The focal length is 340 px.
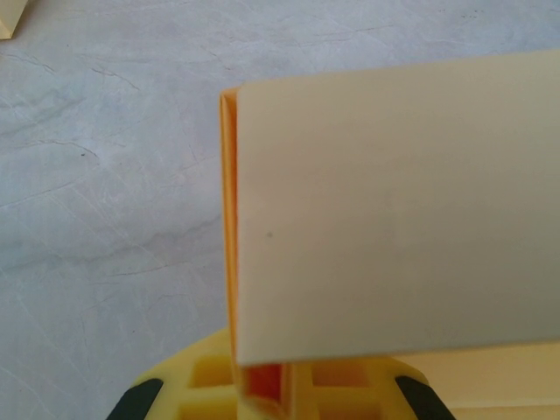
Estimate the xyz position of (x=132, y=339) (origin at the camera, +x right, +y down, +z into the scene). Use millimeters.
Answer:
(-64, 58, 154)

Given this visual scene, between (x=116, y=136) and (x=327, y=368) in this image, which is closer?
(x=327, y=368)

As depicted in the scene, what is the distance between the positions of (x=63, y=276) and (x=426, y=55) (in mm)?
232

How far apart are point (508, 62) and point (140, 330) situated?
0.528ft

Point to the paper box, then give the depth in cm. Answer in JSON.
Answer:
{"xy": [394, 210], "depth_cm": 5.2}

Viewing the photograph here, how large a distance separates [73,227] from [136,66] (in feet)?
0.40

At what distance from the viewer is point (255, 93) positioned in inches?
2.46

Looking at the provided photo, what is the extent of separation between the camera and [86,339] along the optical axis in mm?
158

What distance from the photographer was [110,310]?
6.36 inches

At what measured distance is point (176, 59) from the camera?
23.3 cm

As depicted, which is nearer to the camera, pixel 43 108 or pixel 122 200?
pixel 122 200

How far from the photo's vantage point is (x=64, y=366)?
154 mm

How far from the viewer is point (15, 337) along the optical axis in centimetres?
16.4

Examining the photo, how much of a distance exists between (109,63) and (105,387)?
21.2cm

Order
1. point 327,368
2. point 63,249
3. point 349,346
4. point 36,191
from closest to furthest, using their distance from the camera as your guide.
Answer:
point 349,346 < point 327,368 < point 63,249 < point 36,191

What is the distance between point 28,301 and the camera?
0.17 meters

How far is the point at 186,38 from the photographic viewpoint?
24.1 cm

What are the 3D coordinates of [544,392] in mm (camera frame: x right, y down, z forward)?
(91, 62, 116)
